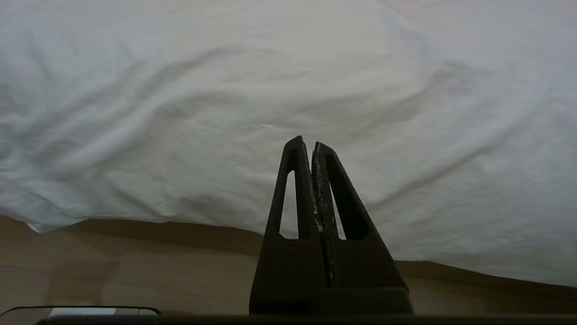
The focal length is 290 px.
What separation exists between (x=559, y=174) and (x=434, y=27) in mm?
220

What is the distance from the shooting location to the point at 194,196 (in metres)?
0.41

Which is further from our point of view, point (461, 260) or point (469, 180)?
point (461, 260)

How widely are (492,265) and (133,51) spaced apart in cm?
56.4

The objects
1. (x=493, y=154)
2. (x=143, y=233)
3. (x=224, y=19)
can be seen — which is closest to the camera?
(x=493, y=154)

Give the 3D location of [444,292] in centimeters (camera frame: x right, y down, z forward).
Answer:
(38.3, 31.7, 71.9)

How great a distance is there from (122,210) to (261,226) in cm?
21.6

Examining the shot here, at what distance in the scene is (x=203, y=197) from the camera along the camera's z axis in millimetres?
402

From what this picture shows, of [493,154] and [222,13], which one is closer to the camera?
[493,154]

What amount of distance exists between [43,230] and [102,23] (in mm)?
355

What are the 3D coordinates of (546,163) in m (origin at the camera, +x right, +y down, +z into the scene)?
(0.284, 0.000, 0.322)

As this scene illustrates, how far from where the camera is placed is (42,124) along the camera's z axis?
1.311 ft

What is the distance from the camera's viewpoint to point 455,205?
1.174 feet

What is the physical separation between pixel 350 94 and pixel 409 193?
0.14m

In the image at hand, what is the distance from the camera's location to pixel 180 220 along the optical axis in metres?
0.46

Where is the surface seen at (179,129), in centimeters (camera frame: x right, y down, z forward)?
(-14.4, -4.4, 38.0)

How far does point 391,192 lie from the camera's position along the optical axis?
0.36 metres

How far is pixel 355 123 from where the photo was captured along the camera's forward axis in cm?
35.3

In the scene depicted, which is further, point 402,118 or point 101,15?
point 101,15

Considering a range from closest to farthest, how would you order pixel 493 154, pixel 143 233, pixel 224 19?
1. pixel 493 154
2. pixel 224 19
3. pixel 143 233

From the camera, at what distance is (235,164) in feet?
1.23

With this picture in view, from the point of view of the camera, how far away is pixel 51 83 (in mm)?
390

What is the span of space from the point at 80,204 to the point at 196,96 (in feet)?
0.85
